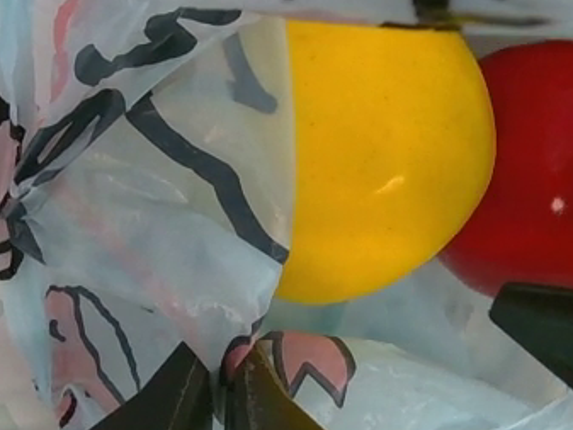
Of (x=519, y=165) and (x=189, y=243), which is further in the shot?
(x=519, y=165)

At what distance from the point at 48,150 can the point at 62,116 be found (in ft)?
0.034

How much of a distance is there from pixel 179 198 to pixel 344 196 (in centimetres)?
3.7

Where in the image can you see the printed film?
(113, 167)

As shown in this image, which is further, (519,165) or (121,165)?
(519,165)

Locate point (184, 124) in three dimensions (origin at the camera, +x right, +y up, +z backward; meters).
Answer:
(-0.022, 0.019, -0.141)

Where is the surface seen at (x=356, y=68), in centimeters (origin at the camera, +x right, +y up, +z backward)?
(1.5, 3.1, -14.5)

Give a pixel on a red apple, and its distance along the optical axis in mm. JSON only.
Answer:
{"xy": [555, 192], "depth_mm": 170}

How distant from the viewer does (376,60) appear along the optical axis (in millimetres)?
146

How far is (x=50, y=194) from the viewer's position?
0.155 meters

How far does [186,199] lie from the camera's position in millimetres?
140

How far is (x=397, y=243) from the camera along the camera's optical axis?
0.520 ft

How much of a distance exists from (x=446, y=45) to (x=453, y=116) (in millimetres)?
17

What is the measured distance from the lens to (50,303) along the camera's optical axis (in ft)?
0.555

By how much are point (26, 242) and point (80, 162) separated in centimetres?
2.9

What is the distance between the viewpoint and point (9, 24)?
15.4 cm

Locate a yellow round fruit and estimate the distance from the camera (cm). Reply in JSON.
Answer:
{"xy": [376, 167], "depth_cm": 15.0}

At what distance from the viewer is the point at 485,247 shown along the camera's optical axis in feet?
0.599

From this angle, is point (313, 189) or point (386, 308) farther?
point (386, 308)

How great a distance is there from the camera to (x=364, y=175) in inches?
5.91
